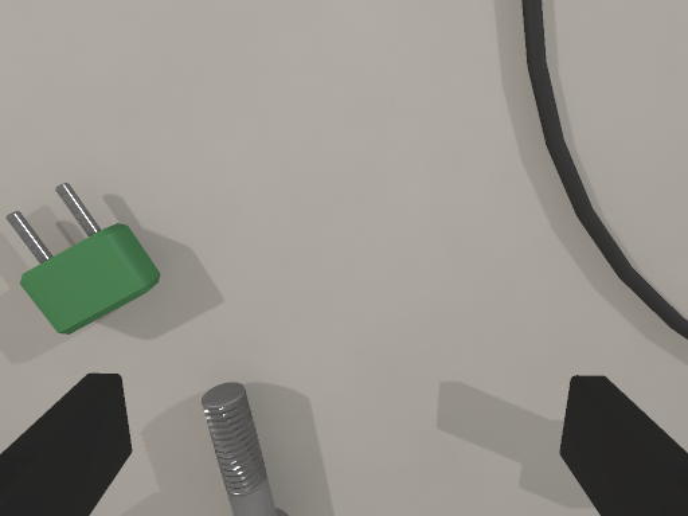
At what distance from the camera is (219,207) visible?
0.155m

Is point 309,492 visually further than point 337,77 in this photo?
Yes

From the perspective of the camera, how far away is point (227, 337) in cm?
16.7

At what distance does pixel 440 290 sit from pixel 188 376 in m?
0.100

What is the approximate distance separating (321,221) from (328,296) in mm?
28

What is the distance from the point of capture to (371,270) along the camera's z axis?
0.163 meters

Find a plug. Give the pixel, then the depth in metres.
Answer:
(85, 269), 0.141 metres

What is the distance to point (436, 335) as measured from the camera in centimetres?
17.1

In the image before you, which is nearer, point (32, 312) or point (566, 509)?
point (32, 312)

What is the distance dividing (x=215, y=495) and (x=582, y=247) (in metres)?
0.174

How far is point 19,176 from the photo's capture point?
0.149 m

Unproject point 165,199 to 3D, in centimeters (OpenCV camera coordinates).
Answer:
(-6.1, -2.0, 15.3)

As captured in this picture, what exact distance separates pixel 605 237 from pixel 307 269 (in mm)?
105

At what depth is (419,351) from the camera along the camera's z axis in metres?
0.172

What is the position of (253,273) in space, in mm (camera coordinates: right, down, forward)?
(-33, 6, 161)

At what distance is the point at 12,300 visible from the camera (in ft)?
0.526

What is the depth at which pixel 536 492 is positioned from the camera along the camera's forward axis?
192mm

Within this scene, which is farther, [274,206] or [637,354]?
[637,354]

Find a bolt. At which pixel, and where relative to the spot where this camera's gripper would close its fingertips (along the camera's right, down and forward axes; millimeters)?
(238, 450), offset (-38, 34, 60)
